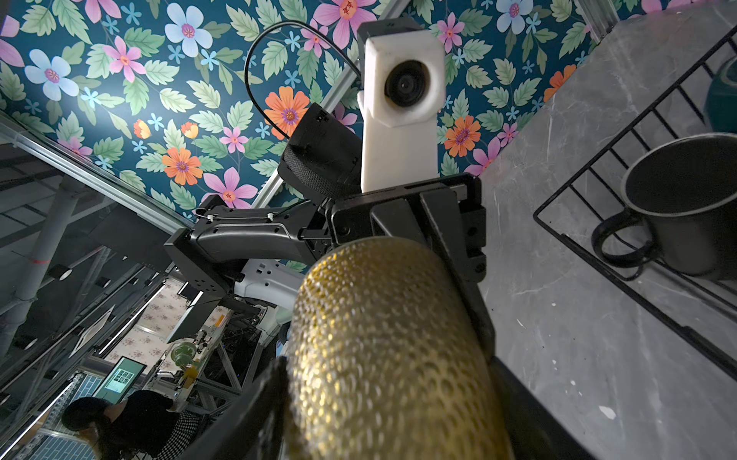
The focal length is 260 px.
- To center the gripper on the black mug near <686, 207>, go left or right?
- Easy: right.
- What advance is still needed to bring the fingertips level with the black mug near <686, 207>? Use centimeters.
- 11.9 centimeters along the approach axis.
